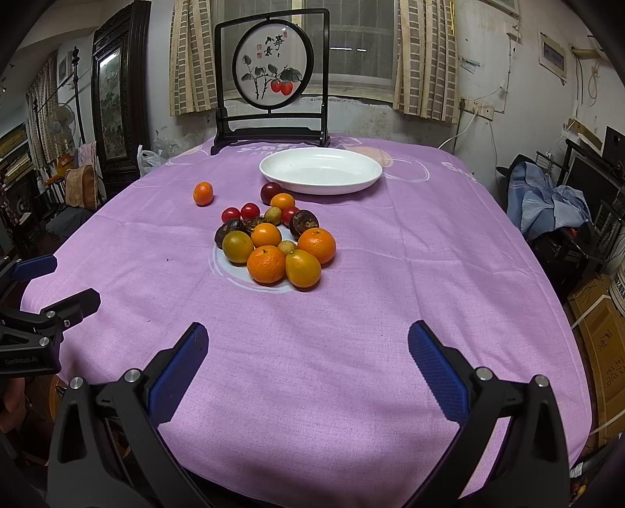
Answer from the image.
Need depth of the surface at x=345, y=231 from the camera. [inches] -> 13.3 inches
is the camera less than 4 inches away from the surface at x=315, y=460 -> no
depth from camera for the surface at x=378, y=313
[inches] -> 8.9 inches
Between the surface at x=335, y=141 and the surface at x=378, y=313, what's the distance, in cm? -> 62.9 centimetres
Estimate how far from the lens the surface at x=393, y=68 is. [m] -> 0.930 metres
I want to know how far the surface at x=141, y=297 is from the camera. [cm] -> 23.4 centimetres
